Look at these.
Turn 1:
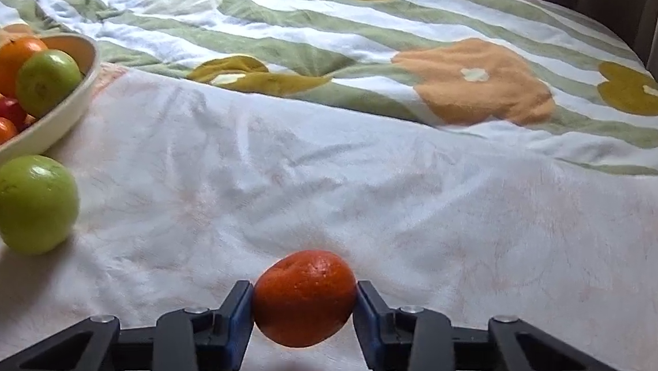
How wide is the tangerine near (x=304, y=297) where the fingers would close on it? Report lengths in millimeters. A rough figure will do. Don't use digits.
thirty-five millimetres
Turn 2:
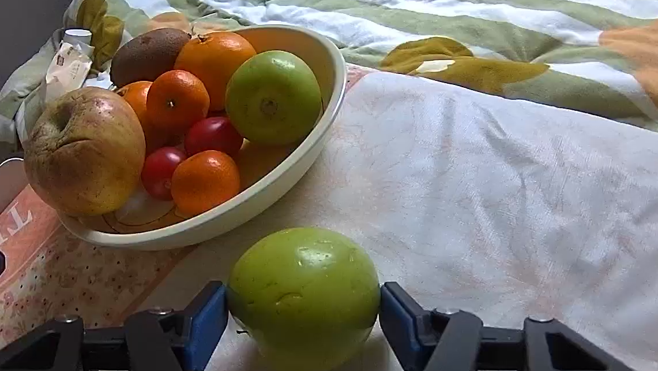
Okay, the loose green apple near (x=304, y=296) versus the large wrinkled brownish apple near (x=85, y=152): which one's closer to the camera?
the loose green apple
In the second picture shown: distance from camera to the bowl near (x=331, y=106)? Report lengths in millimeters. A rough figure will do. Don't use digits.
two hundred fourteen millimetres
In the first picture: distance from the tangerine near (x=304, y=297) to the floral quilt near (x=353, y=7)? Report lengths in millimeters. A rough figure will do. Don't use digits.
eight hundred sixty-one millimetres
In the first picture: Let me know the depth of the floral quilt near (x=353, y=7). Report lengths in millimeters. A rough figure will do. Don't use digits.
eight hundred sixty-seven millimetres
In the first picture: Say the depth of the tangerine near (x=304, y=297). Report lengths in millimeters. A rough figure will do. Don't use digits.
one hundred twenty-four millimetres
